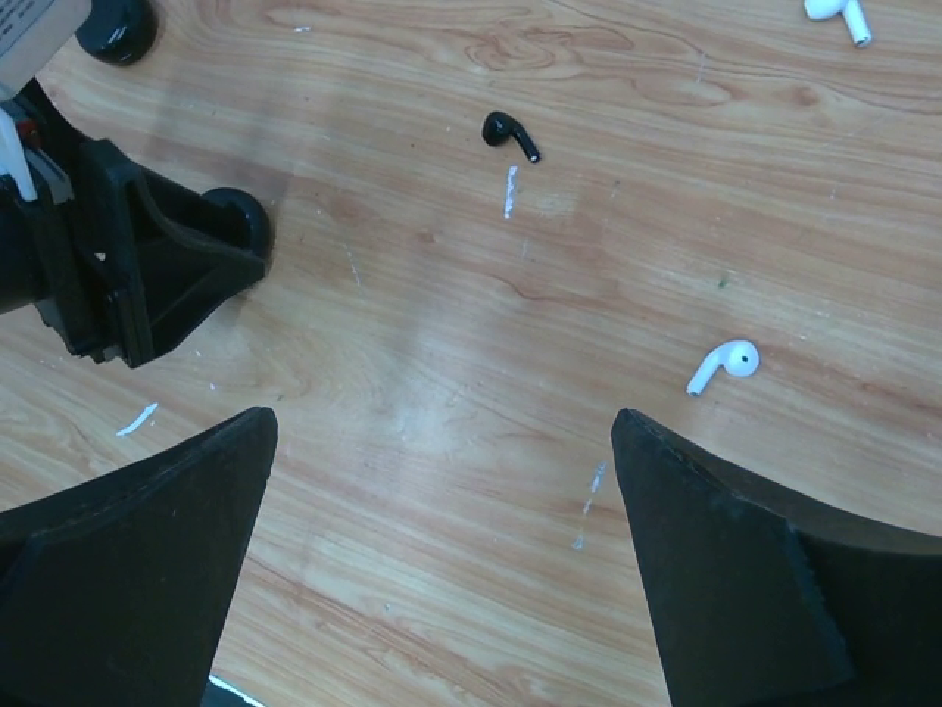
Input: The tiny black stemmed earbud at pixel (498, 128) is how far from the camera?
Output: It's about 10.9 inches away.
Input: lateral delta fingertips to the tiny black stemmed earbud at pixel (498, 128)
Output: Roughly 0.8 inches to the right.
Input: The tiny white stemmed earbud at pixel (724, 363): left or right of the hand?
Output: Should be right.
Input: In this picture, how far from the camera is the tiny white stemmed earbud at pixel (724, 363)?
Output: Depth: 9.7 inches.
